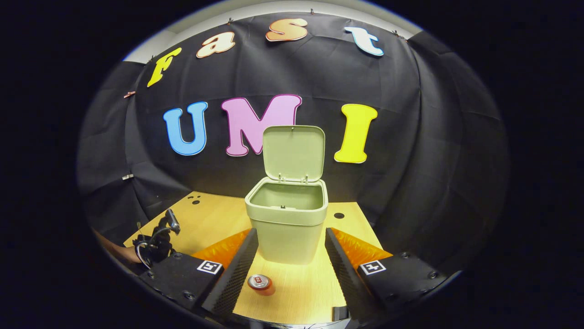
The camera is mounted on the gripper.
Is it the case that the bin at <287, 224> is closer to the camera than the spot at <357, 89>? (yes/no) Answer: Yes
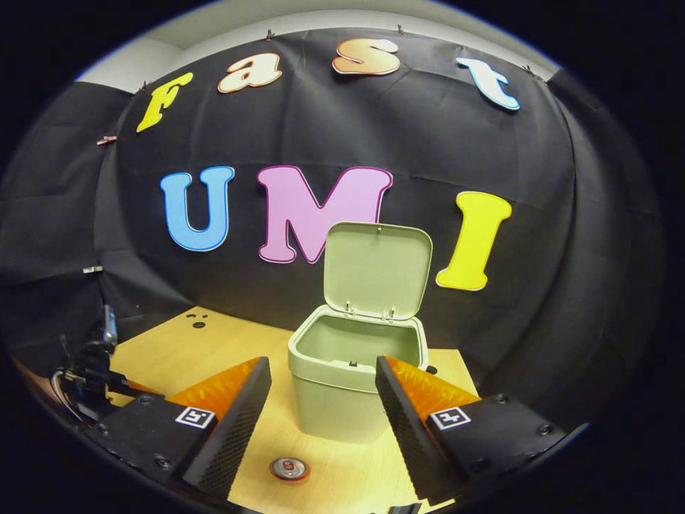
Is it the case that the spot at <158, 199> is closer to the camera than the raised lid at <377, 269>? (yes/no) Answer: No
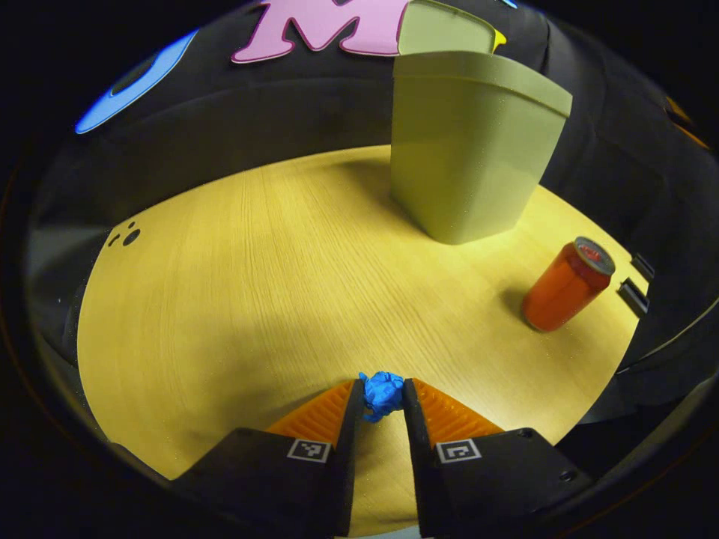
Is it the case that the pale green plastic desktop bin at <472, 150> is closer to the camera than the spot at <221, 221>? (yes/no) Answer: Yes
